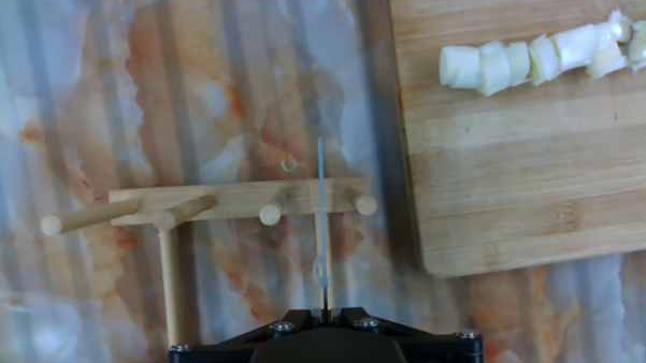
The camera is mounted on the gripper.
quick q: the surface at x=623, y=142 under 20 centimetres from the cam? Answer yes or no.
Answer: no
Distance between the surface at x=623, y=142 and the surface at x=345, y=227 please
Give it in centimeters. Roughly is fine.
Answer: approx. 18 centimetres
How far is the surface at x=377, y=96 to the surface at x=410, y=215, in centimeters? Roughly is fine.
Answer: approx. 8 centimetres
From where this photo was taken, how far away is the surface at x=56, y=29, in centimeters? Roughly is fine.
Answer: approx. 30 centimetres
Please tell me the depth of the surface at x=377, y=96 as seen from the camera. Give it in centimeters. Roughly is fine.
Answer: approx. 31 centimetres
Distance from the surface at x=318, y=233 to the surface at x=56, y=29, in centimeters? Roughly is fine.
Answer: approx. 20 centimetres
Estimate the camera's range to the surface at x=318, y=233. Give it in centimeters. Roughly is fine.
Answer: approx. 30 centimetres
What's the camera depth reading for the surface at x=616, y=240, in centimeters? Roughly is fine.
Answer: approx. 30 centimetres
